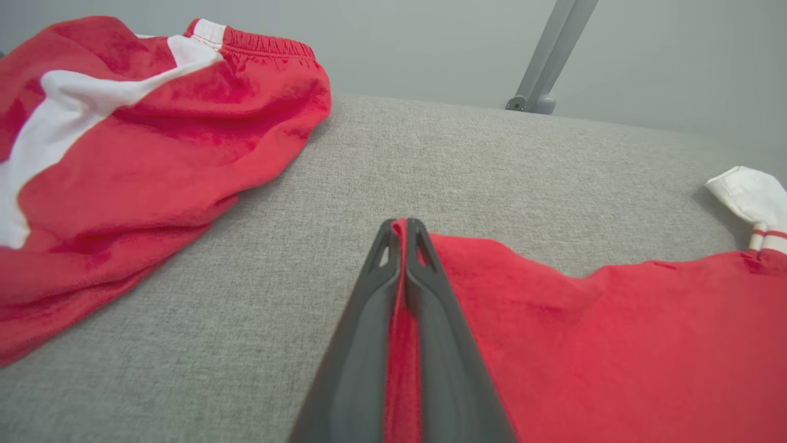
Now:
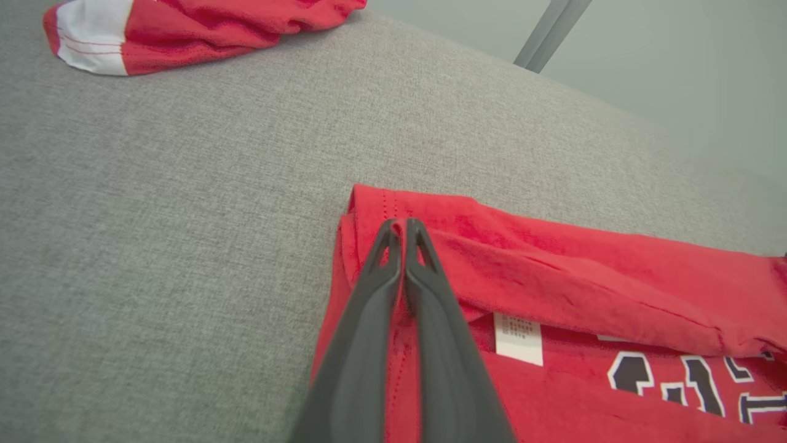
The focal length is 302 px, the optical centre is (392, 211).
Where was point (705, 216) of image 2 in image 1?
out of view
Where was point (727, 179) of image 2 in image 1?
out of view
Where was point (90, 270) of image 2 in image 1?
out of view
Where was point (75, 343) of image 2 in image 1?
out of view
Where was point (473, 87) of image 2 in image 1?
[491, 197]
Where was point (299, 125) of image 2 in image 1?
[242, 397]
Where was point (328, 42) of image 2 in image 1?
[283, 193]
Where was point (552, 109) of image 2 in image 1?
[603, 193]
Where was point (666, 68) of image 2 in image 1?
[700, 53]
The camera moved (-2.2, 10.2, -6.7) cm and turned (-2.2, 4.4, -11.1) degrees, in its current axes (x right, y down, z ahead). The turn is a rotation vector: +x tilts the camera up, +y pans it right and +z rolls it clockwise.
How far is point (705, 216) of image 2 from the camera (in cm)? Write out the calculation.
In image 1: out of view, so can't triangulate
Estimated depth ≈ 26.1 cm
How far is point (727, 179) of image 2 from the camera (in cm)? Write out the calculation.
In image 1: out of view, so can't triangulate
Estimated depth ≈ 32.8 cm
